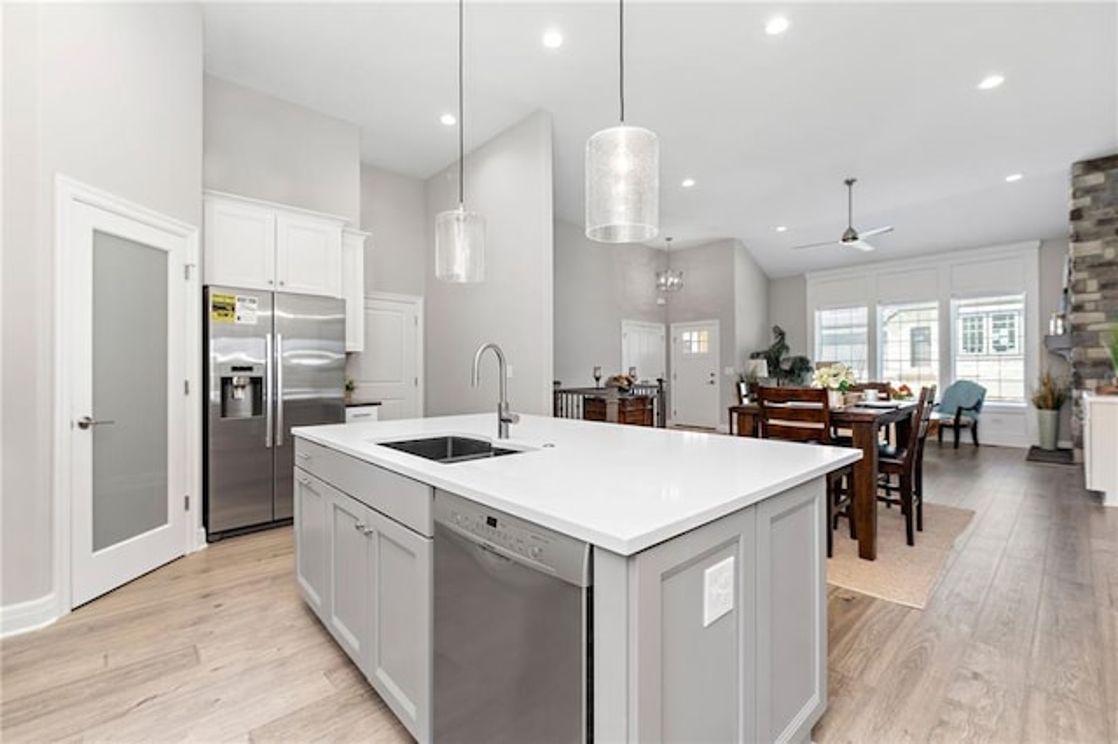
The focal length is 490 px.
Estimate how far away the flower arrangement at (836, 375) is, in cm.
355.9
